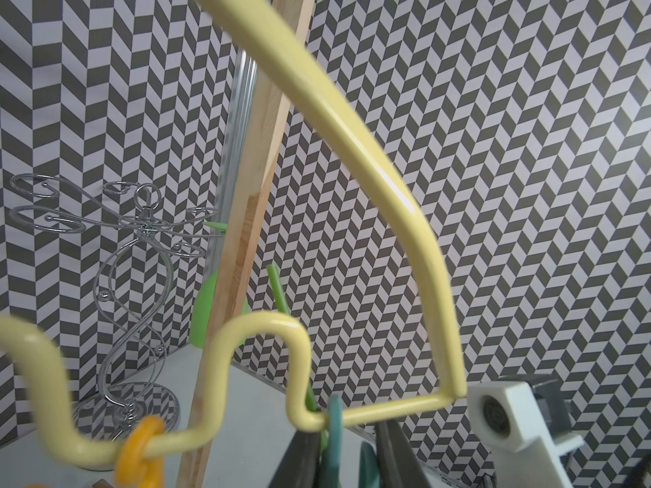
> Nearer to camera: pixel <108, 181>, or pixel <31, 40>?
pixel <31, 40>
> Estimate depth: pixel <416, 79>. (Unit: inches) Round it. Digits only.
19
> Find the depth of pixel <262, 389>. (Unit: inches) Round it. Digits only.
22
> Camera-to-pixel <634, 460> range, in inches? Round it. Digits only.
18
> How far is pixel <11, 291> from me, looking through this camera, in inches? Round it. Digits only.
13
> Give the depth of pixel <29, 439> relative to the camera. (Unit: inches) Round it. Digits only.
15
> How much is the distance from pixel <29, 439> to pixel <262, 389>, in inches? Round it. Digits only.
13
